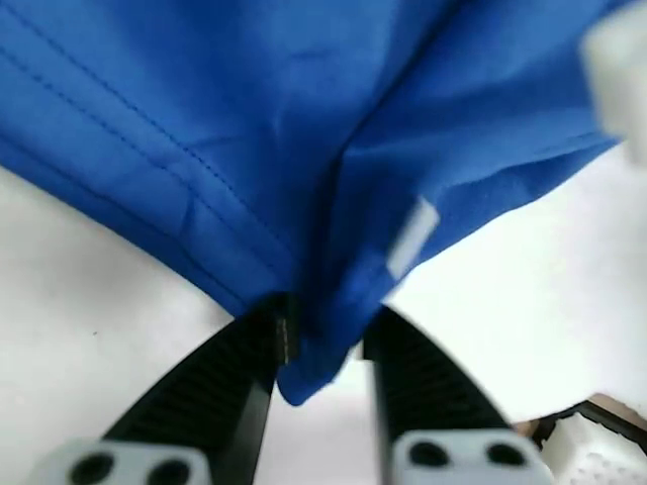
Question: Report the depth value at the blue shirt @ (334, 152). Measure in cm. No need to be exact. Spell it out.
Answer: thirteen centimetres

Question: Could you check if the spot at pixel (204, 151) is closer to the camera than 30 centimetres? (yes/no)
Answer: yes

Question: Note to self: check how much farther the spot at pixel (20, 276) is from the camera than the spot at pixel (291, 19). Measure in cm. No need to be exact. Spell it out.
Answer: three centimetres

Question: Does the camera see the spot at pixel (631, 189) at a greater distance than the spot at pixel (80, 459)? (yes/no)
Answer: yes

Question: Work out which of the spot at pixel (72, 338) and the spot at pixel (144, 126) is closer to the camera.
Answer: the spot at pixel (144, 126)

